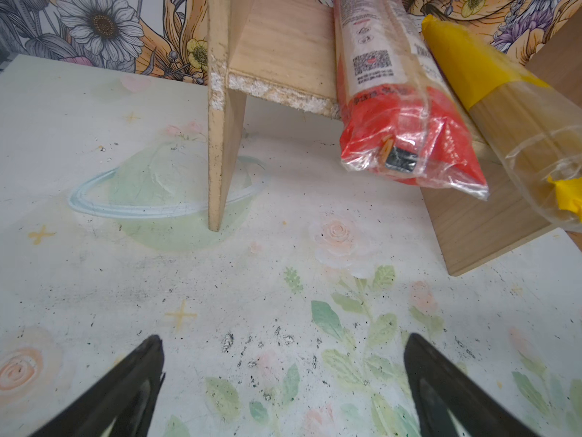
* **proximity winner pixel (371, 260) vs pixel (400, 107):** pixel (400, 107)
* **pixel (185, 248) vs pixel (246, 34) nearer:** pixel (246, 34)
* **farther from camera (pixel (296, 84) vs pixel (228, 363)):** pixel (228, 363)
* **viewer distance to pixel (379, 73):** 15cm
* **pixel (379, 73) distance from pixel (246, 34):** 12cm
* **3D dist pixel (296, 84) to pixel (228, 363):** 26cm
